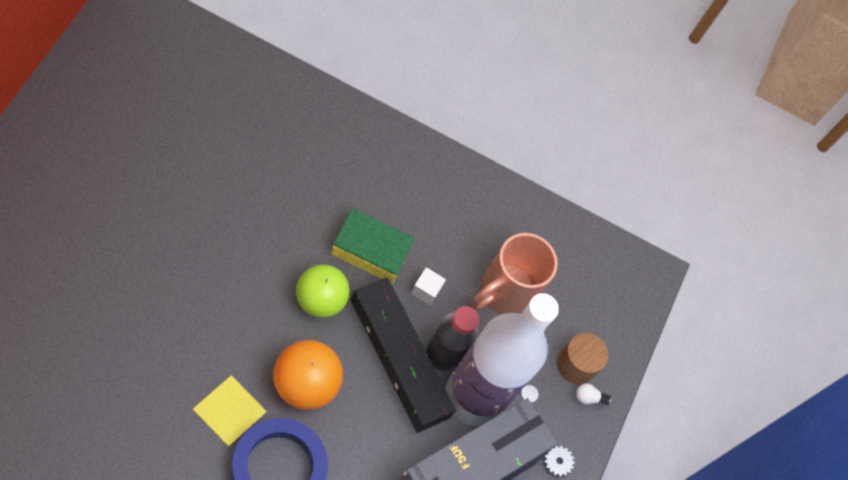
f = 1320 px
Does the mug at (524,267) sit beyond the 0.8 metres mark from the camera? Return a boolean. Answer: True
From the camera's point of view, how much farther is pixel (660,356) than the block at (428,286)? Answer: Pixel (660,356) is farther by 1.04 metres.
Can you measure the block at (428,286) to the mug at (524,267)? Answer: Best guess: 0.14 metres.
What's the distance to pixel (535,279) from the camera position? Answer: Pixel (535,279) sits about 1.69 metres away.
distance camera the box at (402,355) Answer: 1.59 metres, roughly.
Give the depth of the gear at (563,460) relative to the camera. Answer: Depth: 1.60 metres.
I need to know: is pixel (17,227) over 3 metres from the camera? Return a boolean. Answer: False
